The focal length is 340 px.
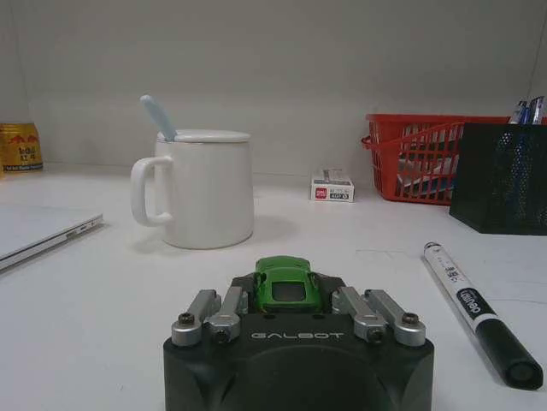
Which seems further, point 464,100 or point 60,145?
point 60,145

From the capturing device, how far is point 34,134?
605 mm

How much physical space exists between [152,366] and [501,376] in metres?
0.156

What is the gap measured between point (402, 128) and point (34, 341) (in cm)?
41.4

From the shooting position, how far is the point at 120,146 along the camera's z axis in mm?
702

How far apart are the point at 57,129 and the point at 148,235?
1.856ft

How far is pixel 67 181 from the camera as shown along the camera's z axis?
545 mm

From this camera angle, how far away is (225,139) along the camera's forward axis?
0.268m

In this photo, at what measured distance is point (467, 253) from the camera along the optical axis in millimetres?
289

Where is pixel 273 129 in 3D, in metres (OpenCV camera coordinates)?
(0.009, -0.147, 0.628)

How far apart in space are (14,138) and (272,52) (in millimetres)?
476

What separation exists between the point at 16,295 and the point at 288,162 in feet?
1.623

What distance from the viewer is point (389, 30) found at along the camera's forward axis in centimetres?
54.5

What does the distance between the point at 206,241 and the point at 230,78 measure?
430 mm

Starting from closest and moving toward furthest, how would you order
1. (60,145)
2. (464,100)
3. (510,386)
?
(510,386)
(464,100)
(60,145)

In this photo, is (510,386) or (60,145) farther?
(60,145)

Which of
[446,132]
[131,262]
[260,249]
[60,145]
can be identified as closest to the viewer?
[131,262]

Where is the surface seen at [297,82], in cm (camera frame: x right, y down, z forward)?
(4.9, -22.4, 59.7)

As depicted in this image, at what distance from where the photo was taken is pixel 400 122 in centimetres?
41.7

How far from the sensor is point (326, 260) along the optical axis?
26.9 centimetres

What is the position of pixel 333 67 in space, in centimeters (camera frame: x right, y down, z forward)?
(11.2, -24.4, 57.8)

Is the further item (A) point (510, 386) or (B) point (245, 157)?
(B) point (245, 157)

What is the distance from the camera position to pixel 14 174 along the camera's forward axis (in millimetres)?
592
